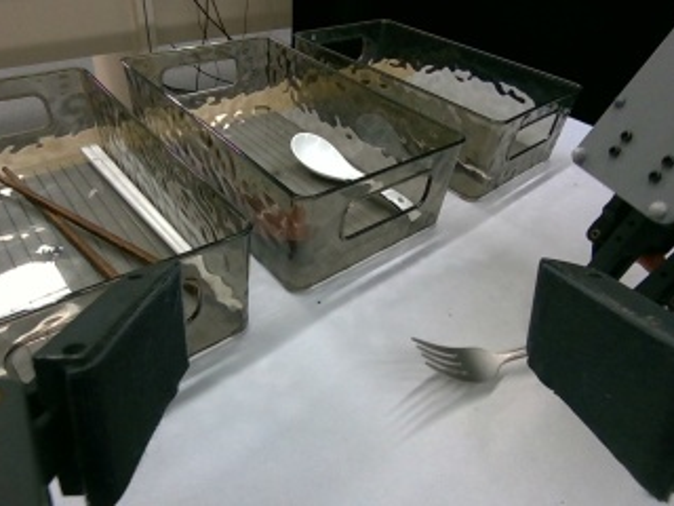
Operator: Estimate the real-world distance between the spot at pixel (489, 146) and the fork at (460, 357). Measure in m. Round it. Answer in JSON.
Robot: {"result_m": 0.19}
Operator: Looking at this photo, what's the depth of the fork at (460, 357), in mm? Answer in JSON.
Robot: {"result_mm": 268}
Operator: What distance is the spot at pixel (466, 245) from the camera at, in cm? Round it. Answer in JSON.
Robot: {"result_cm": 36}
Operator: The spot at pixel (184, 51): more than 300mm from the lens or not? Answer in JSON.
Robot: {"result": true}
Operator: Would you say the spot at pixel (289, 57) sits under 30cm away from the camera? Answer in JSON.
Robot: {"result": false}
